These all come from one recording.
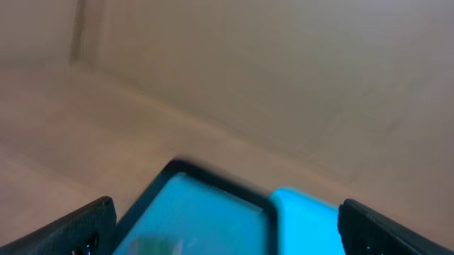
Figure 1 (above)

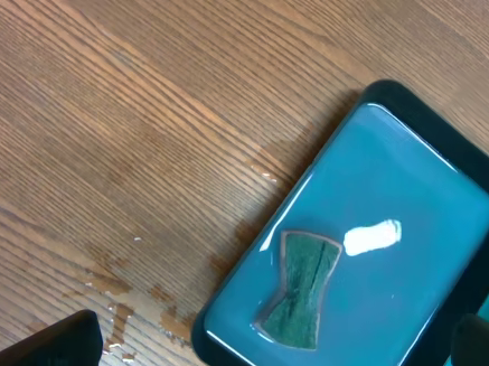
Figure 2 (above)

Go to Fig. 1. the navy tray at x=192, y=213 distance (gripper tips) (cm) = 25.3
